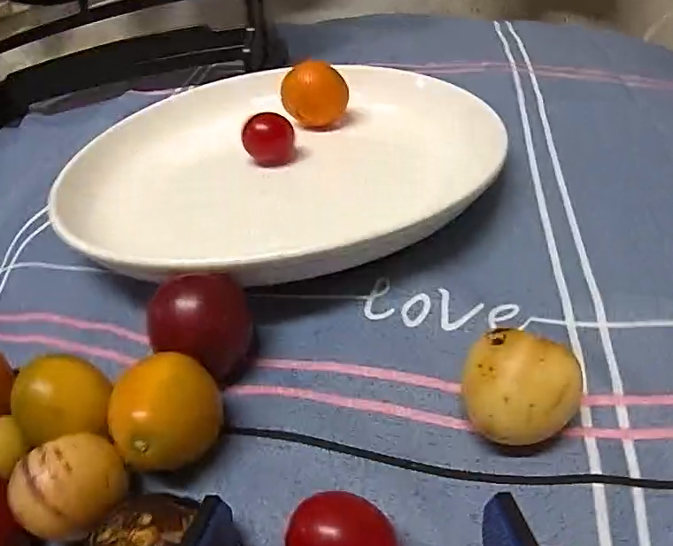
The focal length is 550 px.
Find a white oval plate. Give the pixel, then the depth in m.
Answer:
[190, 205], 0.299 m

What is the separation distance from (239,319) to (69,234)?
0.105 m

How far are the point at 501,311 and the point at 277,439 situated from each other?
0.331ft

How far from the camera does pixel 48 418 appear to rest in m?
0.160

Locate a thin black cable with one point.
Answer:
(664,484)

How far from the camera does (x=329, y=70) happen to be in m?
0.343

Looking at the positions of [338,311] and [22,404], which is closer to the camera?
[22,404]

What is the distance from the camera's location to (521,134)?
1.052 feet

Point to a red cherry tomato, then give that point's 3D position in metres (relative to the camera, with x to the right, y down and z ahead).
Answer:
[267,139], at (-0.040, -0.080, 0.315)

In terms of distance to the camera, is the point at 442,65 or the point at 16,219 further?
the point at 442,65

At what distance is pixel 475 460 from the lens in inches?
6.34

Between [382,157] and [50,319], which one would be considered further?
[382,157]

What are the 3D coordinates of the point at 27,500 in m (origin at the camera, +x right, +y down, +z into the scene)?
(-0.091, 0.062, 0.129)

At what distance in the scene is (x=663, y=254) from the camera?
22.1 cm

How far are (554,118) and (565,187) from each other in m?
0.088

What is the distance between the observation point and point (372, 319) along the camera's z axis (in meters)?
0.213

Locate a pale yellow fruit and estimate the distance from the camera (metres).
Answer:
[522, 388], 0.150 metres

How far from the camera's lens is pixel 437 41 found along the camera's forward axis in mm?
486

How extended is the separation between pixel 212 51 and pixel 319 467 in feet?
1.383

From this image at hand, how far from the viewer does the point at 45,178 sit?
1.216ft

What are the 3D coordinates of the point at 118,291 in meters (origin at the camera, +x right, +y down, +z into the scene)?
(-0.106, 0.006, 0.251)
